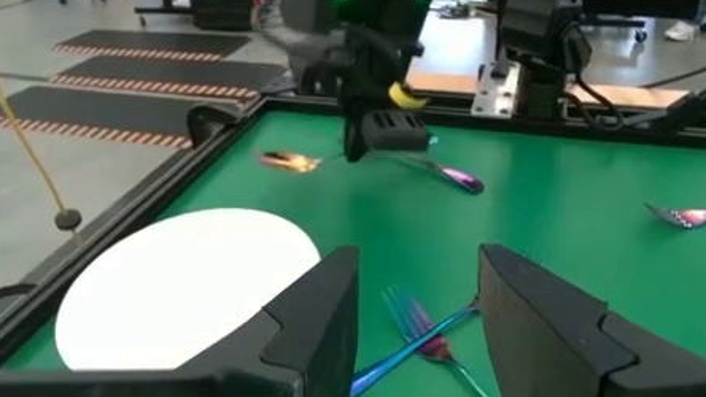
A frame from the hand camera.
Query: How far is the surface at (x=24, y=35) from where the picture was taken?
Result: I'd estimate 429.3 cm.
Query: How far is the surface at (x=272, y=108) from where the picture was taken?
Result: I'd estimate 73.0 cm.
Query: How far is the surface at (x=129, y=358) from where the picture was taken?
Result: I'd estimate 36.7 cm.
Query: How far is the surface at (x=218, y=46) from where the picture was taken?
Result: I'd estimate 375.8 cm.
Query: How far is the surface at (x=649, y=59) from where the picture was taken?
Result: I'd estimate 286.8 cm.
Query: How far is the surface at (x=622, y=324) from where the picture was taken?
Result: I'd estimate 6.9 cm.
